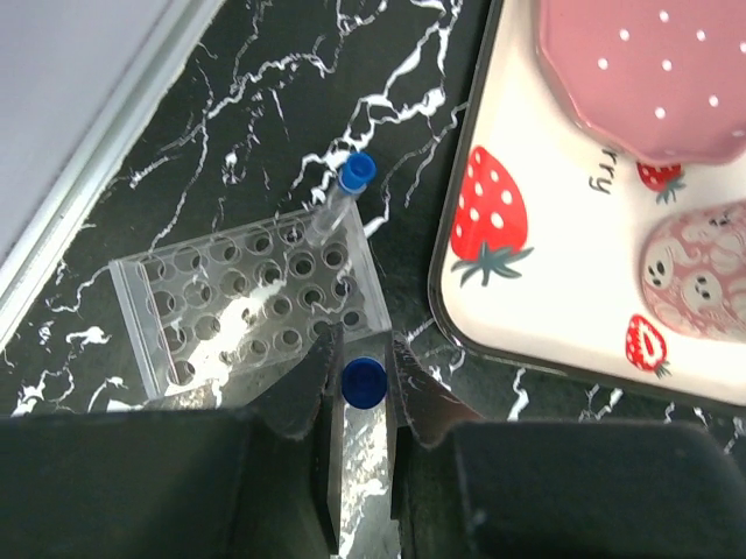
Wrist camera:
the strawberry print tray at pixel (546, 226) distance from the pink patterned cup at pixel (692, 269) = 0.085 m.
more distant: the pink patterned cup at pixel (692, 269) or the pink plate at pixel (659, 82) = The pink plate.
